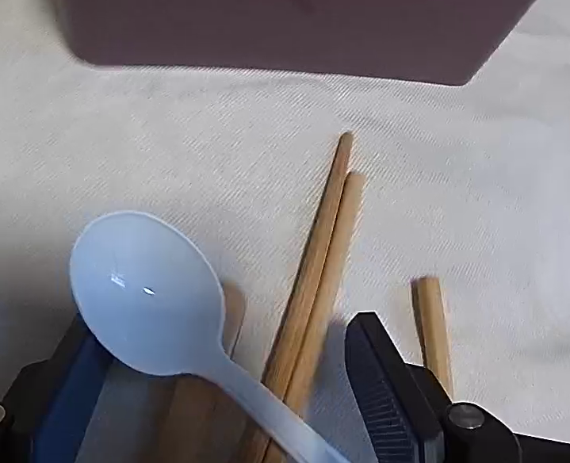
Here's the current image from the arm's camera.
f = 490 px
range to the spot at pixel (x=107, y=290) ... 11 cm
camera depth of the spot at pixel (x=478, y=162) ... 18 cm
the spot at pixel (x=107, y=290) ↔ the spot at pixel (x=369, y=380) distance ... 6 cm
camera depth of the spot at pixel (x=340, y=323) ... 14 cm
